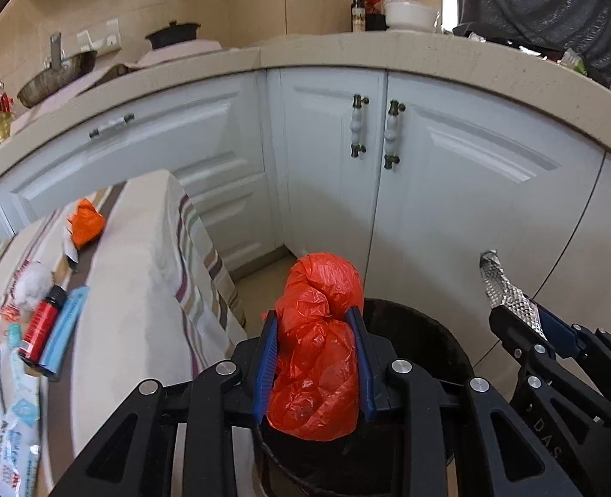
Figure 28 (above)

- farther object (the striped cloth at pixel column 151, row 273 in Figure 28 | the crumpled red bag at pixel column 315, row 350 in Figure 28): the striped cloth
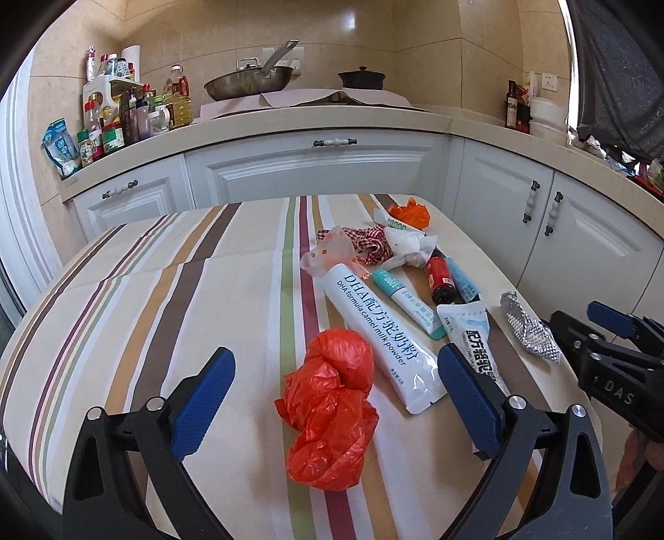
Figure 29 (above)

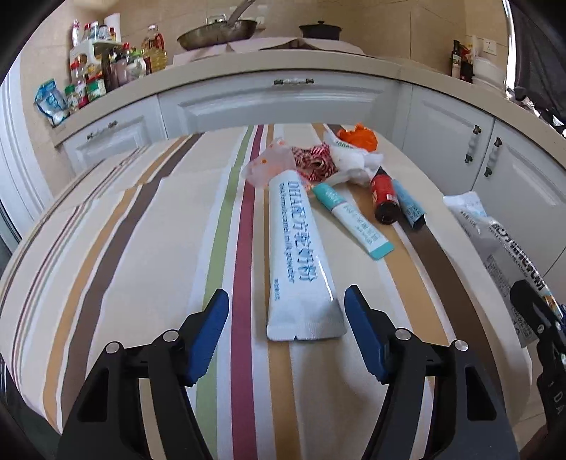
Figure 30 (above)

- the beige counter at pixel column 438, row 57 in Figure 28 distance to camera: 9.2 inches
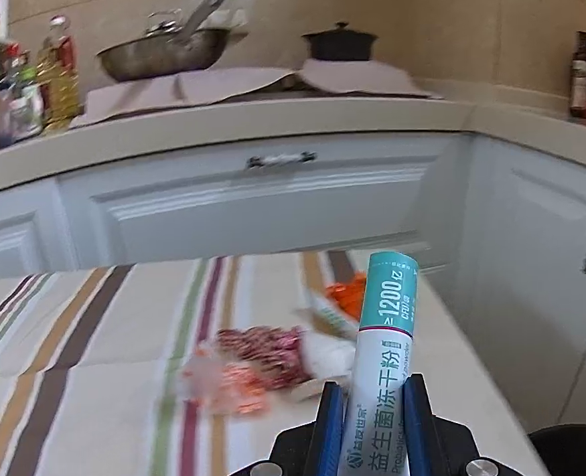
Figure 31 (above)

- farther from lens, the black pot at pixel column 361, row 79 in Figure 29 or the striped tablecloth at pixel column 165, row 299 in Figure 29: the black pot
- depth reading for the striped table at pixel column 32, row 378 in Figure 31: 12.1 inches
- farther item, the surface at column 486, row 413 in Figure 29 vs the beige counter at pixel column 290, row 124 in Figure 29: the beige counter at pixel column 290, row 124 in Figure 29
